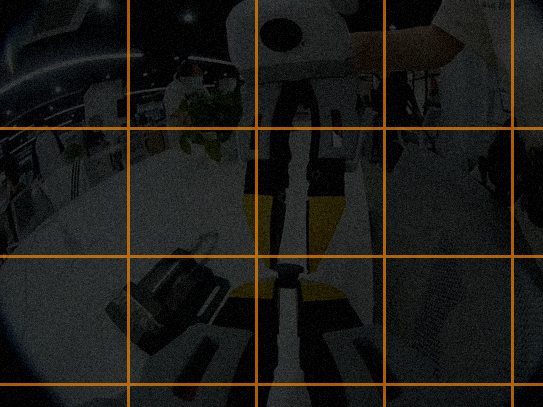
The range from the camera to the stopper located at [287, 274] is 11.6 cm.
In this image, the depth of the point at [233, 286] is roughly 24.6 cm.
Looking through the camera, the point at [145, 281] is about 22.3 cm away.
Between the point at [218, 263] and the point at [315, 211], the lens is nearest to the point at [315, 211].
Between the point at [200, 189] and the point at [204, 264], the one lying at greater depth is the point at [200, 189].
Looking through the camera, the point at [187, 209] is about 44.6 cm away.
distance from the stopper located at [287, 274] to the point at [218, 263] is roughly 19.9 cm
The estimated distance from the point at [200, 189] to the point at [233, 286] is 36.4 cm.
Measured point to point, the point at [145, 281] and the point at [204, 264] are 9.9 cm apart.
